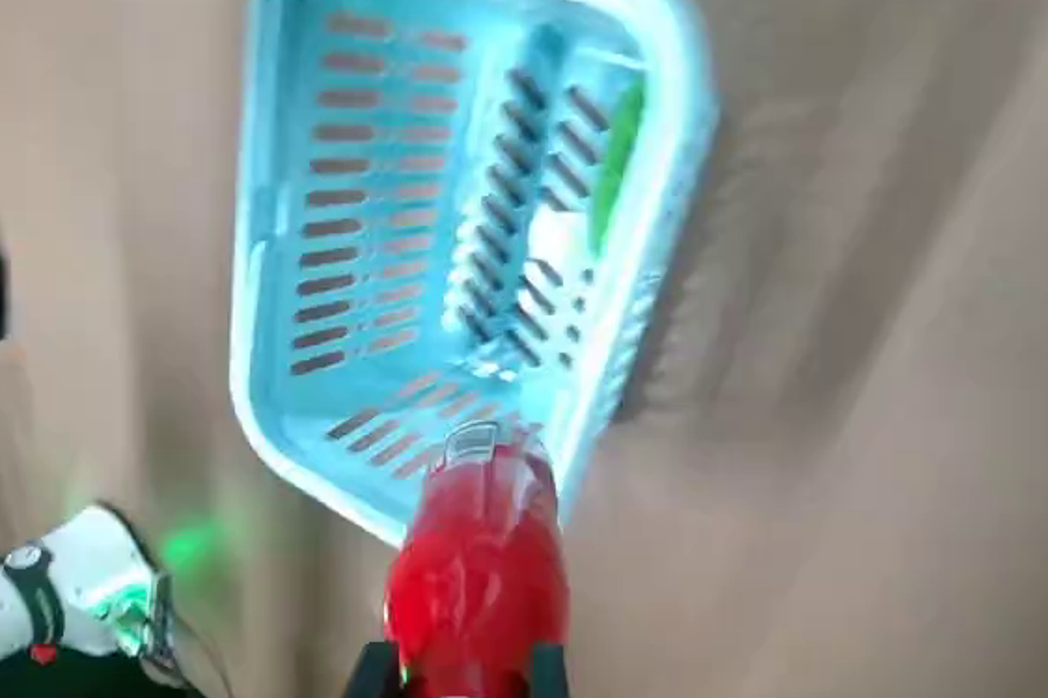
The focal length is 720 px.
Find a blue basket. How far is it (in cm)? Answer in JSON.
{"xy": [426, 284], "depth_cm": 55.6}
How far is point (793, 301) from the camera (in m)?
0.45
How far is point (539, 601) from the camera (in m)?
0.17
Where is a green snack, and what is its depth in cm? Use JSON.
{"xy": [621, 120], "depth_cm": 45.4}
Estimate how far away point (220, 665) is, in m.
0.95
